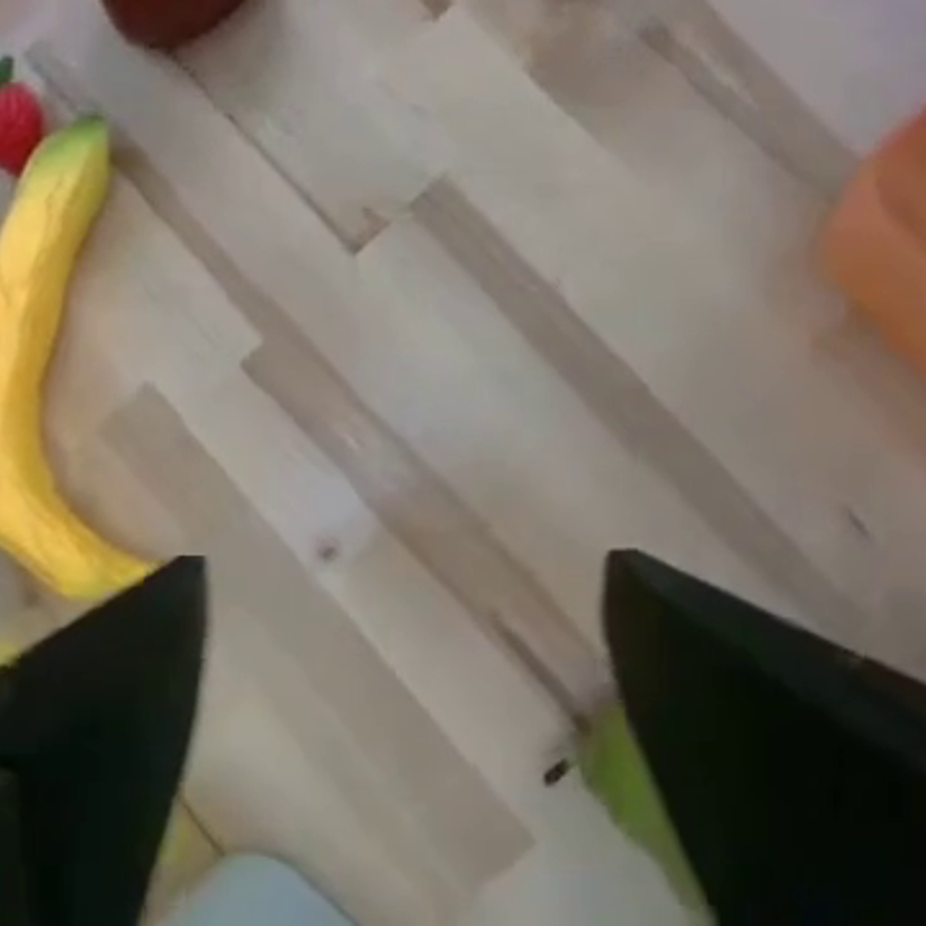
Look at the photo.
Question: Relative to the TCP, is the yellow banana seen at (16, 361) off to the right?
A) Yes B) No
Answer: B

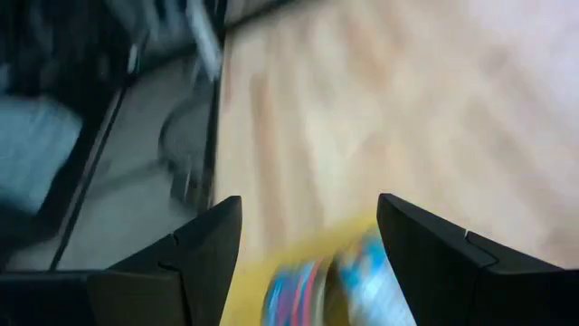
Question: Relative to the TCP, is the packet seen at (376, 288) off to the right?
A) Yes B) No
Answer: A

